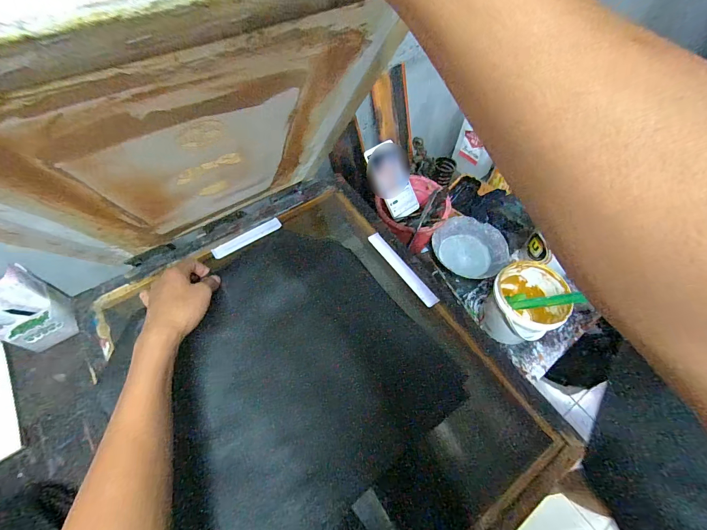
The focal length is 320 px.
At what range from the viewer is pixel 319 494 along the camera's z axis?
0.39 metres

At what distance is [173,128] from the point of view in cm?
22.6

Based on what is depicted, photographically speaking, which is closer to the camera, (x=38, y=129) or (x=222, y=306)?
(x=38, y=129)

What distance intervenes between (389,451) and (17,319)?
0.65m

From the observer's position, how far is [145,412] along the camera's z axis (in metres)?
0.31

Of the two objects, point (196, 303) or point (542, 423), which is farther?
point (542, 423)

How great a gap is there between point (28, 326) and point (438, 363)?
706mm

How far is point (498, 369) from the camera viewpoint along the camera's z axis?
18.98 inches

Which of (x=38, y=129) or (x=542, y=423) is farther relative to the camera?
(x=542, y=423)

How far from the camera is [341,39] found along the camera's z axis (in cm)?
22.5

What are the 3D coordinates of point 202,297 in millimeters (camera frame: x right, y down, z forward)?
(-192, 41, 412)

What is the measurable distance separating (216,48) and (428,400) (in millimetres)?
468

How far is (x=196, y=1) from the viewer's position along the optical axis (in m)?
0.14

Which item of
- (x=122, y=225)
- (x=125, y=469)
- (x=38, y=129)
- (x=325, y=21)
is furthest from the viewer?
(x=122, y=225)

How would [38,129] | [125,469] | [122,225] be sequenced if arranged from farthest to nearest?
[122,225] > [125,469] > [38,129]

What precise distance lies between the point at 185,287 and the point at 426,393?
36.3 cm

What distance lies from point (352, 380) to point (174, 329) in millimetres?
245

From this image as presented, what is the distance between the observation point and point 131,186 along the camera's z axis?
0.920ft

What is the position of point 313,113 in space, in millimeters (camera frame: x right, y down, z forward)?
(-40, -154, 329)

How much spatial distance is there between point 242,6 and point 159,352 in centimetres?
32.6

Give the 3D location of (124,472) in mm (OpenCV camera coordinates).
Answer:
(-195, 176, 276)

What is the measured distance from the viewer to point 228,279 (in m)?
0.50

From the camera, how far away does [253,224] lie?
1.996 feet
